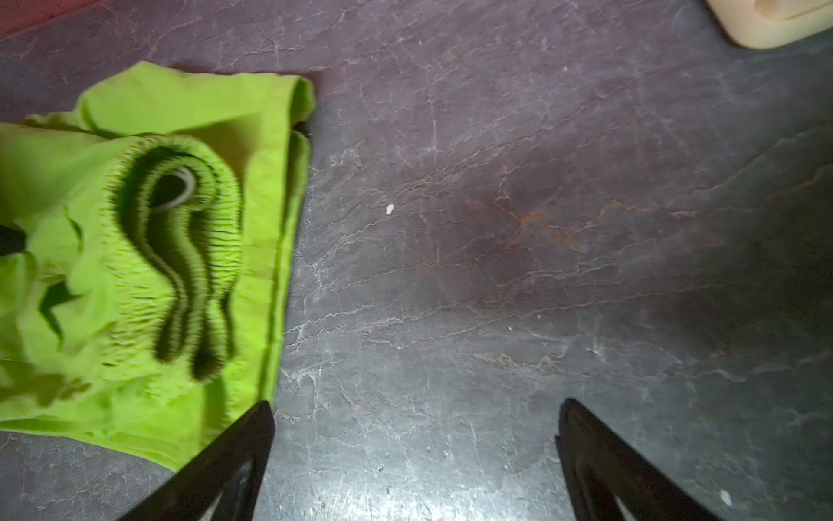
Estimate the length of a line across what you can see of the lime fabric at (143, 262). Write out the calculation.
Physical size ≈ 29.3 cm
Edge pixels: (127, 452), (161, 67)
Size in pixels = √((161 − 127)² + (452 − 67)²) = 386 px
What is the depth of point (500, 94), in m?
0.21
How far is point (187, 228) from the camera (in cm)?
20.8
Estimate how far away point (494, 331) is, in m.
0.18
